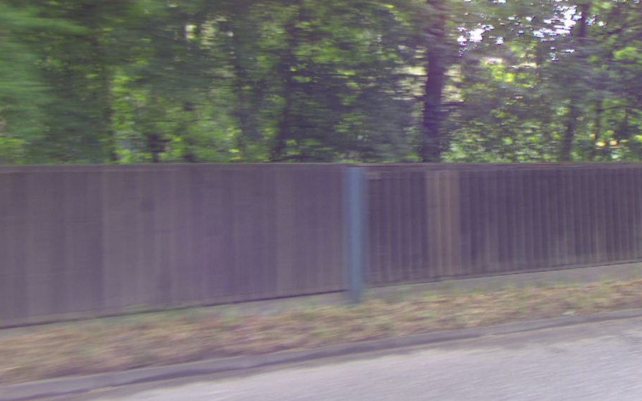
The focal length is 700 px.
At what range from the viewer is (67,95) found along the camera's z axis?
6.53 meters

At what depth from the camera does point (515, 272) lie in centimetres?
642

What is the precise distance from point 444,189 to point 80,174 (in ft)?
9.76

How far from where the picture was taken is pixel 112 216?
4.93 metres

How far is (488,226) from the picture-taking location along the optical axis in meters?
6.29

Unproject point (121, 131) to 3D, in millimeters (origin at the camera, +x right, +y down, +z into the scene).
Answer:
(-3839, -1300, 13845)

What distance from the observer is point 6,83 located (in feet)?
16.8

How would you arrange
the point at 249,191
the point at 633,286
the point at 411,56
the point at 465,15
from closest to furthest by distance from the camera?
the point at 249,191
the point at 633,286
the point at 465,15
the point at 411,56

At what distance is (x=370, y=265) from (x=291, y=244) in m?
0.71

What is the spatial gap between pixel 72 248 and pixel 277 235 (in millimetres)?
1467

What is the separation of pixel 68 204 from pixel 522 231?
3.88 meters

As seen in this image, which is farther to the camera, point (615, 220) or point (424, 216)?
point (615, 220)

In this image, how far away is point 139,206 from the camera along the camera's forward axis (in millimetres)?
4987

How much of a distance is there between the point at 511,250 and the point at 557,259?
0.57 m

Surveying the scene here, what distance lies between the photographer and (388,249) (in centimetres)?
595

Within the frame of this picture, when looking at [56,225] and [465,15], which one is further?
[465,15]

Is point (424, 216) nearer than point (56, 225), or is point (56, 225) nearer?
point (56, 225)

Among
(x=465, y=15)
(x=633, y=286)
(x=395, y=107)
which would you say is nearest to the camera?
(x=633, y=286)

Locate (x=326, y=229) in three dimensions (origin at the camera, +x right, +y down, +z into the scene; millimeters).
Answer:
(52, 218, 5652)

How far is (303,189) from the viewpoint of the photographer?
556cm

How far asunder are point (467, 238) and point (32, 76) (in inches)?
152

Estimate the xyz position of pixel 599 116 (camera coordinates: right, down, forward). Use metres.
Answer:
(4.94, -1.42, 12.01)

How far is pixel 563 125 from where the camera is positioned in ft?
34.7
